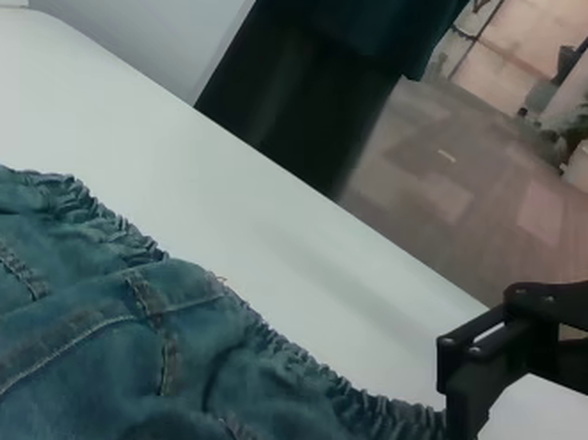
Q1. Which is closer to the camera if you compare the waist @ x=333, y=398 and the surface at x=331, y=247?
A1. The waist @ x=333, y=398.

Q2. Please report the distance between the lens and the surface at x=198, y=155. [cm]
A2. 73.1 cm.

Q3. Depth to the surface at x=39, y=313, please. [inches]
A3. 14.2 in.

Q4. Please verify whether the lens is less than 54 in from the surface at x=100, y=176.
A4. Yes.

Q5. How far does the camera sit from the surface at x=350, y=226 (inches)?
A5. 30.7 in.

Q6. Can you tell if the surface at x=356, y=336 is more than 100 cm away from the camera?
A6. No.

